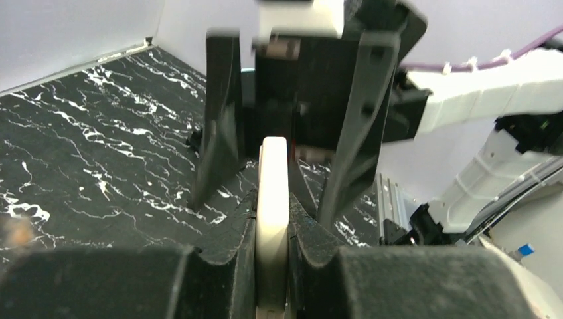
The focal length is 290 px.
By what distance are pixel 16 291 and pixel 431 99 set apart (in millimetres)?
328

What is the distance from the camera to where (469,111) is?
0.317 metres

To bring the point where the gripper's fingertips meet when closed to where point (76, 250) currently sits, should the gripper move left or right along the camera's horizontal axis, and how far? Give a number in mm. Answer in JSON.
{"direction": "left", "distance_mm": 21}

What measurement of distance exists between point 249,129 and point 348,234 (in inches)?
17.51

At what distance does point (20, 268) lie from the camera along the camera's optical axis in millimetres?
32

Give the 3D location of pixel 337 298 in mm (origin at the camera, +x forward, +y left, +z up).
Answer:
(37, -8, -17)

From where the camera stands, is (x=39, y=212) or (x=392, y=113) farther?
(x=39, y=212)

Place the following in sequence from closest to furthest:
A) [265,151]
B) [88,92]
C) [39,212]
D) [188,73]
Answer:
[265,151] → [39,212] → [88,92] → [188,73]

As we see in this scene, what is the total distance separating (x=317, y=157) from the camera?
0.735 feet

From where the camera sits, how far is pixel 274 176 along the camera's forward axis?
11.9cm

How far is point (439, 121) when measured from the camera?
12.31 inches

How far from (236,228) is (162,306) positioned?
2.49 inches

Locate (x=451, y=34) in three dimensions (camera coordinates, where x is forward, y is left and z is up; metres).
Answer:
(0.634, -0.391, 0.286)

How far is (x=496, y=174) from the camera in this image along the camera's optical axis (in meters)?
0.428

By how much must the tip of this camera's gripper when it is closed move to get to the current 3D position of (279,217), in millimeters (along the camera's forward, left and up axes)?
(-48, -4, -2)

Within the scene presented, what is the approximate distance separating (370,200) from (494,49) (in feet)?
1.432

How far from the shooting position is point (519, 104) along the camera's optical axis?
0.320 m

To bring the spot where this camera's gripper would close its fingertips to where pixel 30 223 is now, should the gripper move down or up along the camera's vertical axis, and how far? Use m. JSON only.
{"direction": "down", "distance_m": 0.054}

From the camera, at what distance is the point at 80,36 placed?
552 mm

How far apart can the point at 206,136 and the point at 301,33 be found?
0.091 meters

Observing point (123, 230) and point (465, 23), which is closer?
point (123, 230)

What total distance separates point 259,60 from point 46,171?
1.174ft

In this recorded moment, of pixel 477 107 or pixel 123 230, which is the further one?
pixel 123 230

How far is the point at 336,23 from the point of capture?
7.20 inches

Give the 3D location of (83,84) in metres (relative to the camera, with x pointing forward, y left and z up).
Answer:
(0.532, 0.362, 0.145)

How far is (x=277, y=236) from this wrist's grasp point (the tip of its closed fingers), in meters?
0.052

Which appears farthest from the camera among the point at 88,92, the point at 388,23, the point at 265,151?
the point at 88,92
